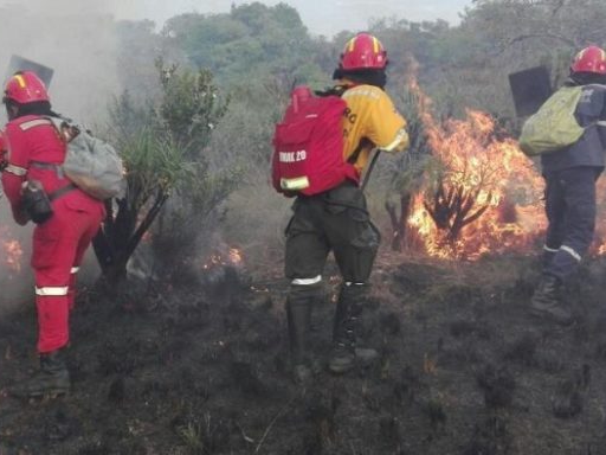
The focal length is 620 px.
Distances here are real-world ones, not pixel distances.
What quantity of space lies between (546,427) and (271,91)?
37.6 ft

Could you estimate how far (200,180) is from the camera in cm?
651

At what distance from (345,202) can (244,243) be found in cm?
329

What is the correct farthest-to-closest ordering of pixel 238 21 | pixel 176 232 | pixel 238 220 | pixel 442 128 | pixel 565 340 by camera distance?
pixel 238 21
pixel 442 128
pixel 238 220
pixel 176 232
pixel 565 340

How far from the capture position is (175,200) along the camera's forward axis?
670cm

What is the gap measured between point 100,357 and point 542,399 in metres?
3.08

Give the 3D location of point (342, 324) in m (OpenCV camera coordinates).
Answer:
(0.28, 0.70, 4.56)

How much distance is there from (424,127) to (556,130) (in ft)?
12.6

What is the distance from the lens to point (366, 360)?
4.64 meters

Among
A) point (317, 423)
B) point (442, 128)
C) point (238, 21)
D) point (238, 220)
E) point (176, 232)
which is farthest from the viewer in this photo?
point (238, 21)

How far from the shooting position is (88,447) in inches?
133

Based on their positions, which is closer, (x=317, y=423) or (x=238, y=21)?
(x=317, y=423)

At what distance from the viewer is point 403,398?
13.7 feet

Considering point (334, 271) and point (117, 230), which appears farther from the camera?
point (334, 271)

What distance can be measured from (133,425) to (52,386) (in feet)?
2.15

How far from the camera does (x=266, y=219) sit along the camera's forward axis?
7.87 metres

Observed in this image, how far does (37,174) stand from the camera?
3.86 m

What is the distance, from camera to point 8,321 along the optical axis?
4.86m

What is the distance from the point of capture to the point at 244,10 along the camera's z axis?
34657 millimetres

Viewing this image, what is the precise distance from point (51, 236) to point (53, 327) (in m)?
0.60

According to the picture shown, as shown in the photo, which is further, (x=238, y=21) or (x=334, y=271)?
(x=238, y=21)

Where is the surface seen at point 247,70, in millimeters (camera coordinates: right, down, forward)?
(-2426, -6881, 27220)

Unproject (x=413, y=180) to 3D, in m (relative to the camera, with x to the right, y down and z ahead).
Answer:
(1.32, -0.56, 7.66)
